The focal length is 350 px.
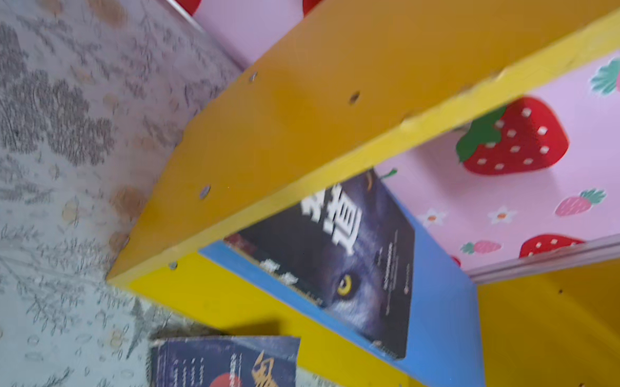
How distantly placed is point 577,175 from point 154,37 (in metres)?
0.713

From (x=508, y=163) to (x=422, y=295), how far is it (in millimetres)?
341

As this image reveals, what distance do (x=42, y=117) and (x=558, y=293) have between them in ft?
2.162

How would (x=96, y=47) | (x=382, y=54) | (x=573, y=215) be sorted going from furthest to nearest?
(x=573, y=215)
(x=96, y=47)
(x=382, y=54)

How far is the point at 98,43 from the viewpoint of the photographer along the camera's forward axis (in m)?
0.397

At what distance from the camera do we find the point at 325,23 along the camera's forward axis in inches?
10.72

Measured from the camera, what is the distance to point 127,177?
14.51 inches

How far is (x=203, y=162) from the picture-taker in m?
0.303

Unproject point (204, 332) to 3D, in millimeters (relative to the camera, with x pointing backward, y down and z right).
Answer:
(-366, 137, -108)

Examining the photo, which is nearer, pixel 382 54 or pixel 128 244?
pixel 382 54

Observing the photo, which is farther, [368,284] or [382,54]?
[368,284]

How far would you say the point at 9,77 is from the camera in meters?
0.329

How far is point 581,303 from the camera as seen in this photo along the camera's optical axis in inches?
18.31

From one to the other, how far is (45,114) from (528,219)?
819 mm

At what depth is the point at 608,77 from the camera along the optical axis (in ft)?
1.580

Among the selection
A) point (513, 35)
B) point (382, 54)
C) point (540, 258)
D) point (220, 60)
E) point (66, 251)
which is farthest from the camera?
point (540, 258)

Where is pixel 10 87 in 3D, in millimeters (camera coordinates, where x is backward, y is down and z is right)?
(-326, -80, -245)

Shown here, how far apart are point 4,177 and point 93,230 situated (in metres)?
0.070

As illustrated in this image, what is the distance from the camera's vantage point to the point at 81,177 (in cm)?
33.9

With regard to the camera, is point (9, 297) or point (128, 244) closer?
point (9, 297)

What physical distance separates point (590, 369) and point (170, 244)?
530 millimetres

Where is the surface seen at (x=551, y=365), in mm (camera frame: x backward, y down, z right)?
(-452, 229, 344)

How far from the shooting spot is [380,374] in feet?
1.746
